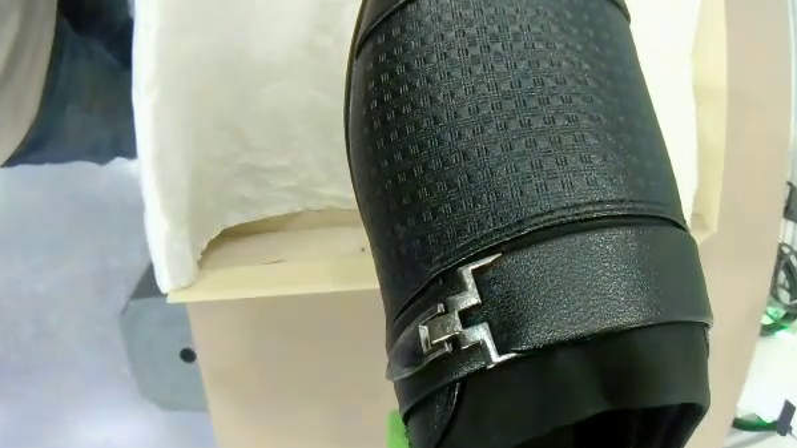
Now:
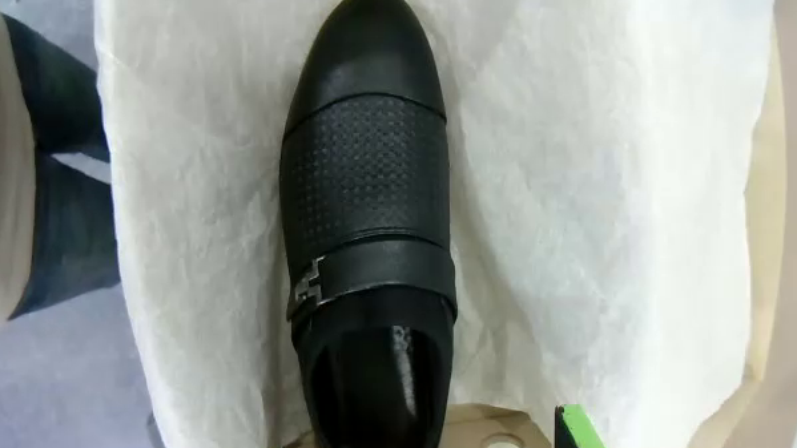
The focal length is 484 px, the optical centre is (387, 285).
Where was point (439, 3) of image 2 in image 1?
out of view
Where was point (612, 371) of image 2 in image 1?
hidden
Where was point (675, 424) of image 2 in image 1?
hidden
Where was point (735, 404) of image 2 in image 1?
hidden
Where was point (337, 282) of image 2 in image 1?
moved
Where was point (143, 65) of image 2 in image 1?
out of view
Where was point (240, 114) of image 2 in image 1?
out of view
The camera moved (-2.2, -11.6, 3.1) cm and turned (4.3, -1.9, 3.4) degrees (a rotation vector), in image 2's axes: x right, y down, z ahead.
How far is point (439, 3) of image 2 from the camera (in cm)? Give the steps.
Same point in image 1: out of view, so can't triangulate
Estimated depth ≈ 25.6 cm
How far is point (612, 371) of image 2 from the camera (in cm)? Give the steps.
Same point in image 1: hidden, so can't triangulate
Estimated depth ≈ 20.1 cm
